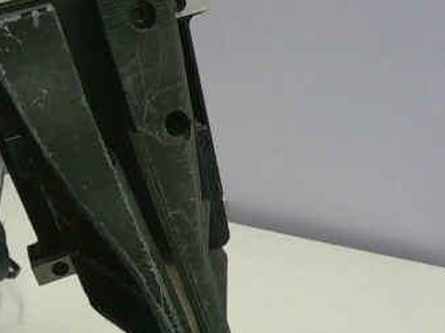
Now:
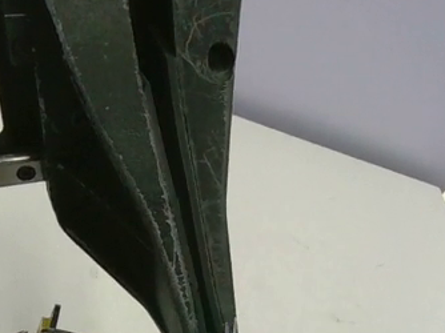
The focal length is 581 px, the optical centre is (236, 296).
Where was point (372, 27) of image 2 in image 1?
[366, 133]
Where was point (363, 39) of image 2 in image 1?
[359, 145]
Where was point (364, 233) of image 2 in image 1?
[389, 321]
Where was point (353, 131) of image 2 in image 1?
[364, 228]
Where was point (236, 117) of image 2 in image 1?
[252, 229]
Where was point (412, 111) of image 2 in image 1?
[416, 202]
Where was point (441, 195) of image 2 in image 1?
out of view
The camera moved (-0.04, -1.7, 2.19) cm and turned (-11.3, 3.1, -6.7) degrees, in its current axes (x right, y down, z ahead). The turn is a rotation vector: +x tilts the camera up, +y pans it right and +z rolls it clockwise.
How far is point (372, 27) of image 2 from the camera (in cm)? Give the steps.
Match in image 1: (366, 133)
Lens distortion: small
With the camera's turn undone = (366, 133) rotated by (11.3, -3.1, 6.7) degrees = (368, 20)
Parallax in y = 20 - 27 = -7 px, too small to triangulate
Estimated depth ≈ 67.8 cm
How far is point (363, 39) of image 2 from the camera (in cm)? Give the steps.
Match in image 1: (359, 145)
Lens distortion: small
With the camera's turn undone = (359, 145) rotated by (11.3, -3.1, 6.7) degrees = (359, 32)
Parallax in y = 32 - 39 = -7 px, too small to triangulate
Estimated depth ≈ 69.1 cm
